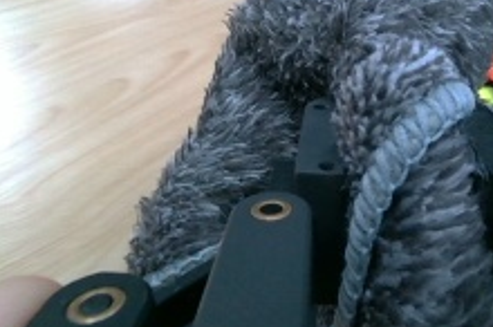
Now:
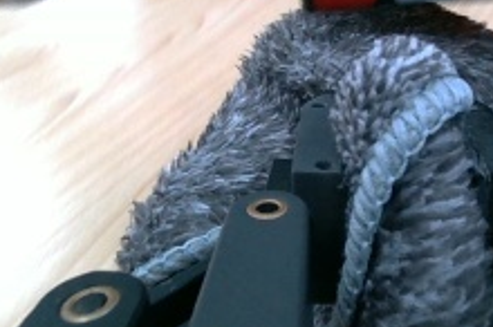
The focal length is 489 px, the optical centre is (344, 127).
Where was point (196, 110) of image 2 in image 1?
hidden
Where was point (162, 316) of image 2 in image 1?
on the gripper
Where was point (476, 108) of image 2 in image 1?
on the gripper
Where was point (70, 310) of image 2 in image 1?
on the gripper
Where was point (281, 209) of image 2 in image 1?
on the gripper
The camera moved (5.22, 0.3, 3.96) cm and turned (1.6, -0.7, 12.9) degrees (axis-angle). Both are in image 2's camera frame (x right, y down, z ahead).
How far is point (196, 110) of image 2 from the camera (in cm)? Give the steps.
In image 1: hidden, so can't triangulate
Depth ≈ 28.3 cm
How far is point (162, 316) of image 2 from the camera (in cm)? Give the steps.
In image 1: it moves with the camera, so can't triangulate
Depth ≈ 6.9 cm
